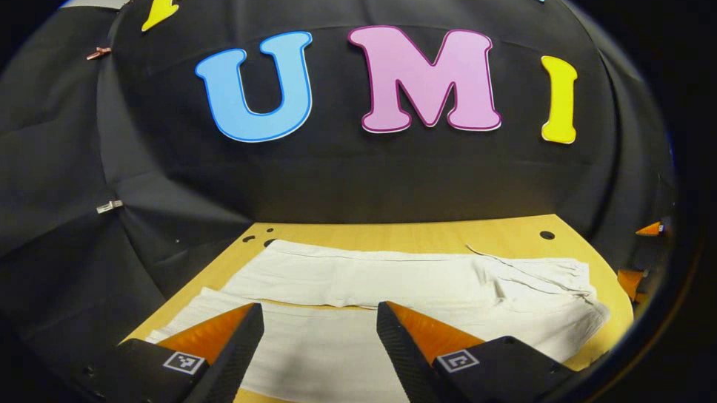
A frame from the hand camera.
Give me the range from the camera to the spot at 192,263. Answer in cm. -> 73.2 cm
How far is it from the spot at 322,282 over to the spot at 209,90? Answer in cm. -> 63.9 cm
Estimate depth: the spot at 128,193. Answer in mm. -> 552 mm
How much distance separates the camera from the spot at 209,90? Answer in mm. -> 488 mm
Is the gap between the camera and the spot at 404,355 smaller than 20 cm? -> yes
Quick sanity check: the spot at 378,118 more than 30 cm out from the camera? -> yes
